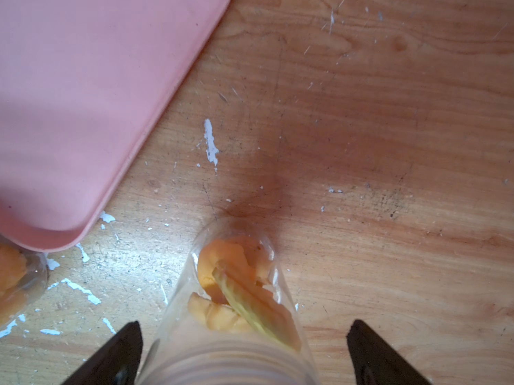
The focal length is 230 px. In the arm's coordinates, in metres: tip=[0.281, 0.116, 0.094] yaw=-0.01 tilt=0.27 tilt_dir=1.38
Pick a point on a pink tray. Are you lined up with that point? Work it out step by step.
Pink tray: at (51, 81)
Spot straight below the gripper: (242, 250)
Gap right in the image ≈ -0.118 m
Gap up in the image ≈ 0.108 m
Image right, in the arm's axes = (cos(yaw), sin(yaw)) = (cos(-0.01), sin(-0.01)) = (1.000, -0.010)
Image up, in the arm's axes = (-sin(yaw), cos(yaw)) = (0.010, 1.000)
Move = gap right · image right + gap up · image up = -0.118 · (1.000, -0.010) + 0.108 · (0.010, 1.000) = (-0.117, 0.109) m
Target = tip + move = (0.281, 0.116) + (-0.117, 0.109) = (0.164, 0.225) m
Length of the move = √((-0.117)² + 0.109²) = 0.160 m
Lined up (within 0.02 m)? 0.160 ≥ 0.02, so no
